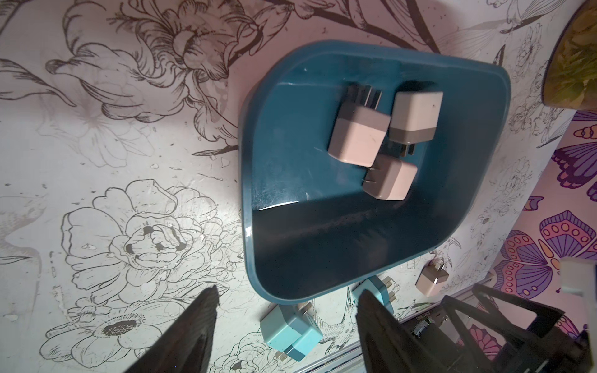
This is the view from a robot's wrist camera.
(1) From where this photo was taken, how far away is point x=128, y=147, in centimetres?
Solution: Its depth is about 13.7 centimetres.
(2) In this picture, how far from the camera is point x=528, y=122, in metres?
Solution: Roughly 0.354 metres from the viewpoint.
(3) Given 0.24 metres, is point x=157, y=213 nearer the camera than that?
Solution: yep
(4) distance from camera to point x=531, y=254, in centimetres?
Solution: Close to 53.0 centimetres.
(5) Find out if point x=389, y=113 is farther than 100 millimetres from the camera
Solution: yep
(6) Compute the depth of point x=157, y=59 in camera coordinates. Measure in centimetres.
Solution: Roughly 12.7 centimetres from the viewpoint.
